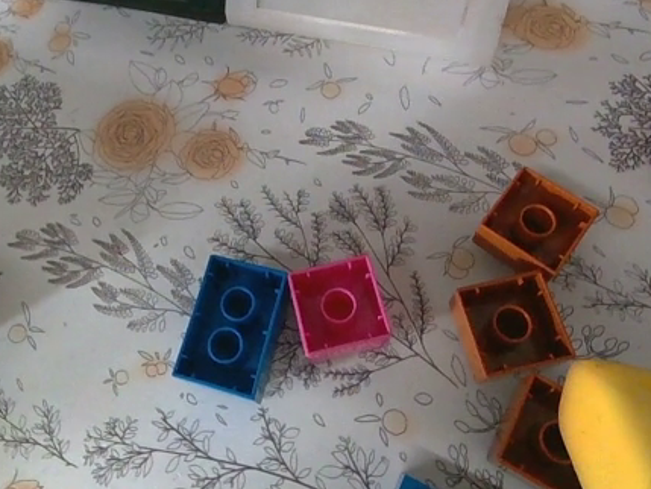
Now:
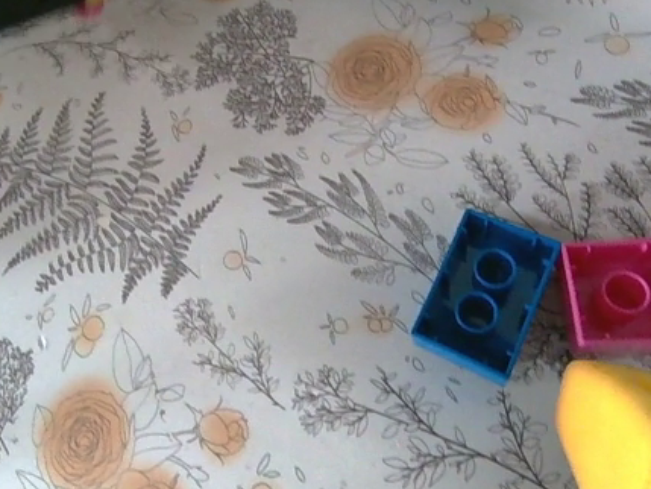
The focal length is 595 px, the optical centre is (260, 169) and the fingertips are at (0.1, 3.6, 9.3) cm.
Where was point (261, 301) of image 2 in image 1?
[47, 368]
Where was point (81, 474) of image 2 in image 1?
out of view
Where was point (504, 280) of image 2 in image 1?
[246, 312]
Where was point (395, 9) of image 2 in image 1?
[149, 74]
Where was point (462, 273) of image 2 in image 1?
[215, 311]
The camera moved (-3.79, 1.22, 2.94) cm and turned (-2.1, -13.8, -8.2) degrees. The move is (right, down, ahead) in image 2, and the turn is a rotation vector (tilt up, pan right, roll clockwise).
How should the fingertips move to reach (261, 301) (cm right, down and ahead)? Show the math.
Same point in image 1: (47, 368)
Lens distortion: small
Corrected for the turn = (47, 368) rotated by (2.1, 13.8, 8.2) degrees = (177, 313)
Shift in x = 177 − 261 = -84 px
Pixels from centre = 177 − 260 = -83 px
Depth = (focal length × move right − pixels from centre × move ahead) / shift = (595 × (-3.79) − (-83) × 2.94) / (-84) = (-2255.05 − (-244.02)) / (-84) = -2011.03 / (-84) = 23.9 cm
Right of the camera = (x − centre x) × depth / focal length = (261 − 260) × 23.9 / 595 = 0.0 cm
Down from the camera = (y − centre y) × depth / focal length = (301 − 169) × 23.9 / 595 = 5.3 cm
Offset = (right, down, depth) − fingertips = (0.0, 5.3, 23.9) − (0.1, 3.6, 9.3) = (-0.1, 1.7, 14.6) cm
Between the fingers? no
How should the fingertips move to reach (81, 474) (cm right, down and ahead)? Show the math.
Same point in image 1: out of view, so can't triangulate
Estimated depth ≈ 22.4 cm
Right of the camera ≈ -6.9 cm
Down from the camera ≈ 11.6 cm
Offset = (right, down, depth) − fingertips = (-6.9, 11.6, 22.4) − (0.1, 3.6, 9.3) = (-7.0, 8.0, 13.1) cm
Between the fingers? no
